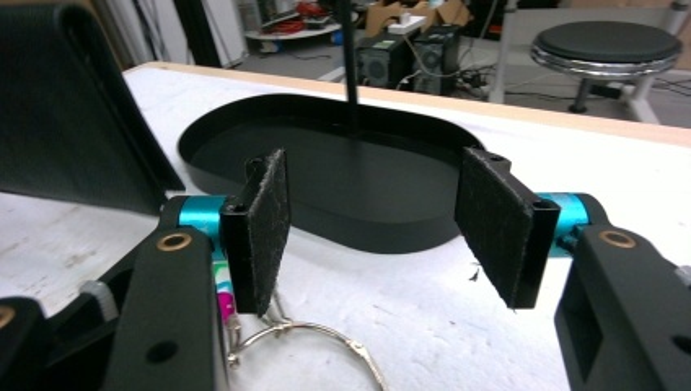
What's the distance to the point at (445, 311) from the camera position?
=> 20.7 centimetres
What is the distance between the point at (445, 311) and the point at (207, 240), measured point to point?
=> 17.0 centimetres
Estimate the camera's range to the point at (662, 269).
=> 6.1 centimetres
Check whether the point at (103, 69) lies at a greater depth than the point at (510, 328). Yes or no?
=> no
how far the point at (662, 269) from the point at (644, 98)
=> 196.3 centimetres
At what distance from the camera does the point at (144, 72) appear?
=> 63.0 centimetres
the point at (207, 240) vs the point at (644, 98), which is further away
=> the point at (644, 98)
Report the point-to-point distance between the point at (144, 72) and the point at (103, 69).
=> 58.8 centimetres
